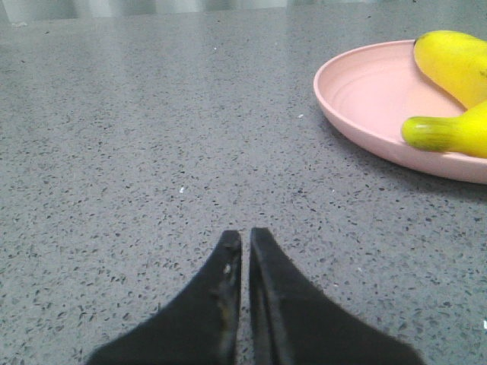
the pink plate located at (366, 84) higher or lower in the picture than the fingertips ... Higher.
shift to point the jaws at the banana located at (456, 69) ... Right by 0.151 m and up by 0.043 m.
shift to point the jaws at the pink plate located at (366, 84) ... Right by 0.105 m and up by 0.026 m.
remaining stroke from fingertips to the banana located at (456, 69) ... 0.172 m.
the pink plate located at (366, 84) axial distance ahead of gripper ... 0.219 m.
